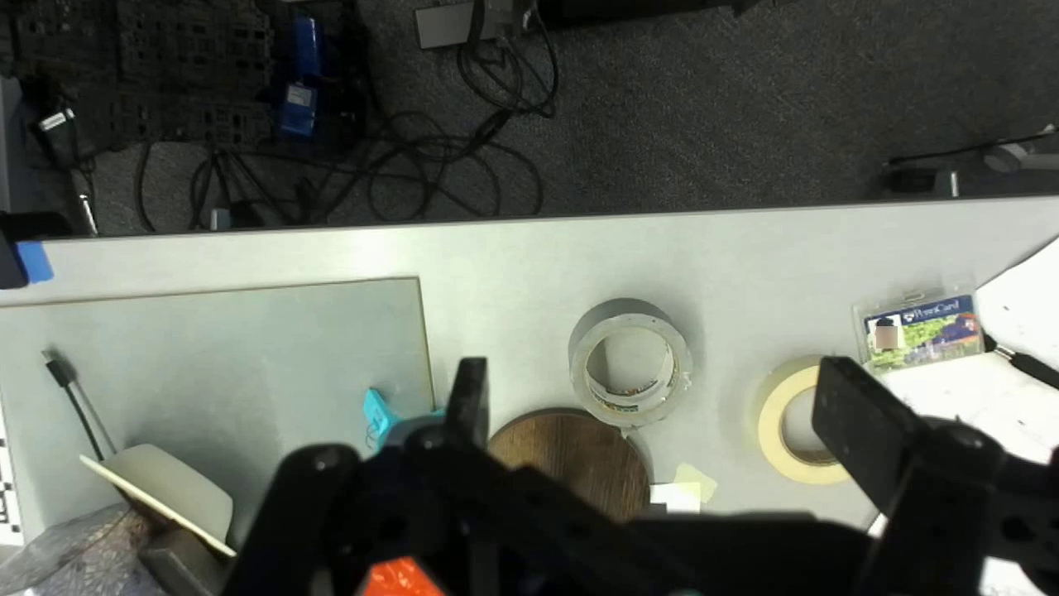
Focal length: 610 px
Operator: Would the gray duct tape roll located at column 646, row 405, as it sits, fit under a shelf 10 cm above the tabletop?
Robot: yes
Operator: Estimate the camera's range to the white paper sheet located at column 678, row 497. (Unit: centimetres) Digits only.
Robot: 59.5
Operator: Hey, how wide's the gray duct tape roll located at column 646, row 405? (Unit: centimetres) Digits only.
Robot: 10.1
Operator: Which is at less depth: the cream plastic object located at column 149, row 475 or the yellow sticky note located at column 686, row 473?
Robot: cream plastic object
